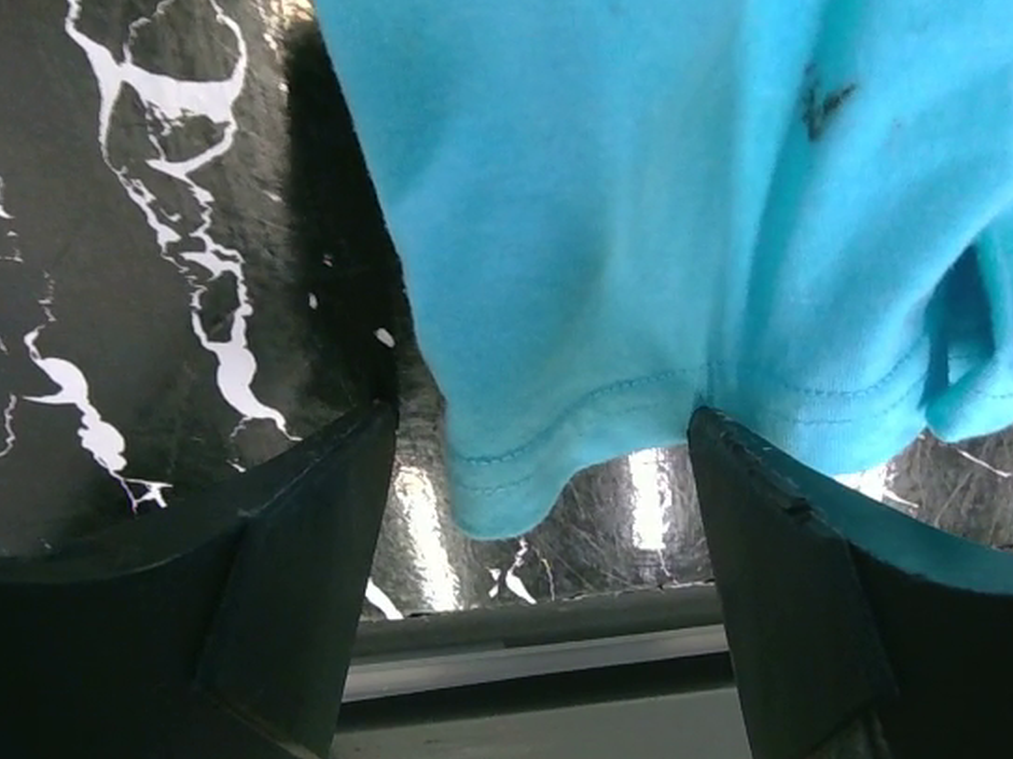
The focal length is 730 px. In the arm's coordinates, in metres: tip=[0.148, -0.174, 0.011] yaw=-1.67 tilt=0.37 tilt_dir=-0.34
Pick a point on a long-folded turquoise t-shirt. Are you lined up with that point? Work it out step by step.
Long-folded turquoise t-shirt: pixel (778, 151)
Where the gripper would land: (538, 429)
Offset right in the image ≈ 0.038 m
Offset up in the image ≈ 0.059 m
Image right, in the arm's axes = (cos(yaw), sin(yaw)) = (cos(-1.67), sin(-1.67)) = (-0.099, -0.995)
Image up, in the arm's axes = (-sin(yaw), cos(yaw)) = (0.995, -0.099)
Move = offset right * image right + offset up * image up = 0.038 * (-0.099, -0.995) + 0.059 * (0.995, -0.099) = (0.055, -0.044) m
Target = tip + move = (0.148, -0.174) + (0.055, -0.044) = (0.203, -0.218) m
Length of the move = sqrt(0.055^2 + (-0.044)^2) = 0.070 m
Lined up (within 0.02 m)? 0.070 >= 0.02, so no
